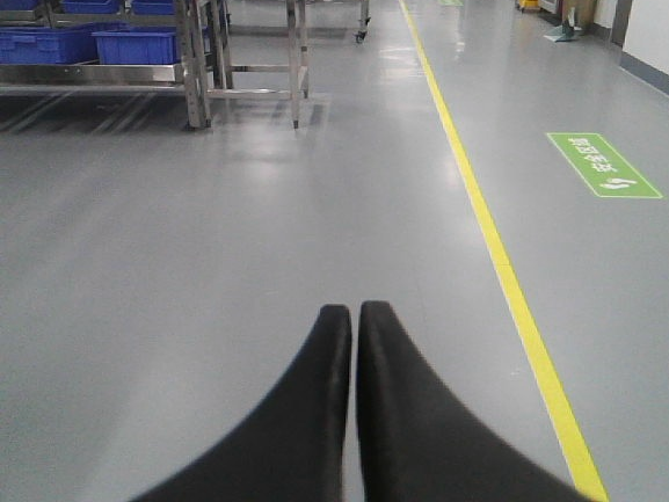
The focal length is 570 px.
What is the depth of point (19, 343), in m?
1.484
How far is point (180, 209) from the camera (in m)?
2.153
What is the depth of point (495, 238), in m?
1.986
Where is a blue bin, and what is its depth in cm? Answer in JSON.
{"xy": [135, 44], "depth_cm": 263.6}
